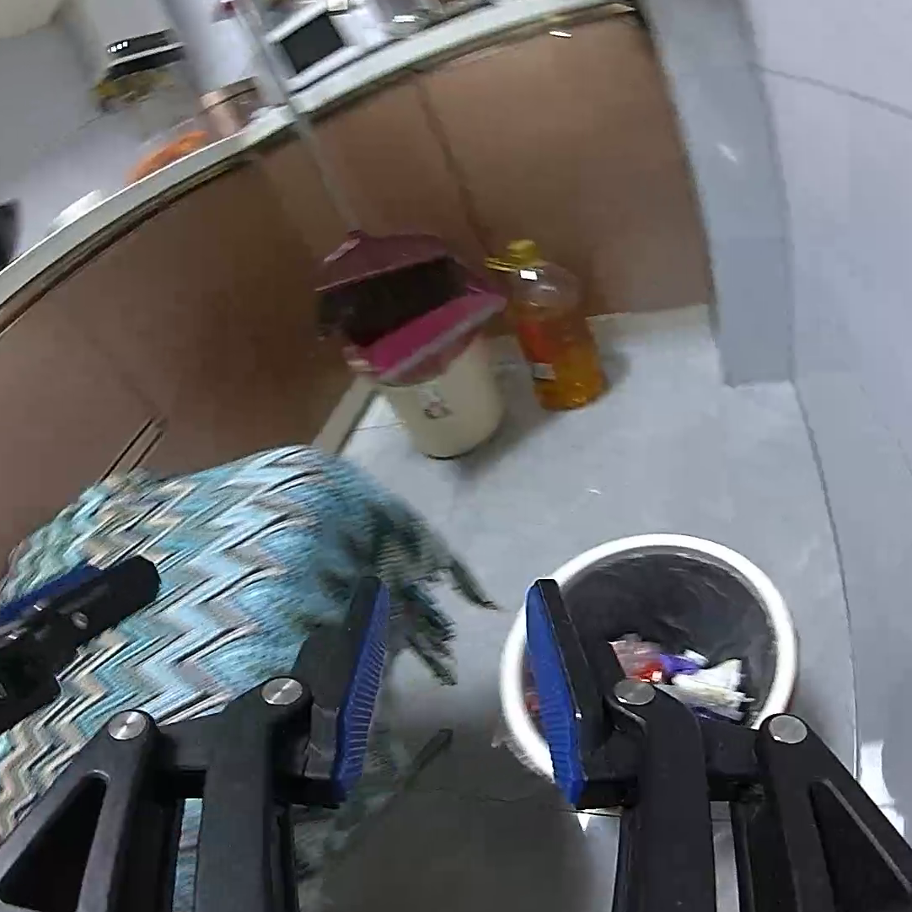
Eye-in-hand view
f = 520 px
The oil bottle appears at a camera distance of 97.7 cm.
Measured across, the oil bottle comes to 14.6 cm.
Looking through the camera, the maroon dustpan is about 94.1 cm away.
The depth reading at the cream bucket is 99.5 cm.
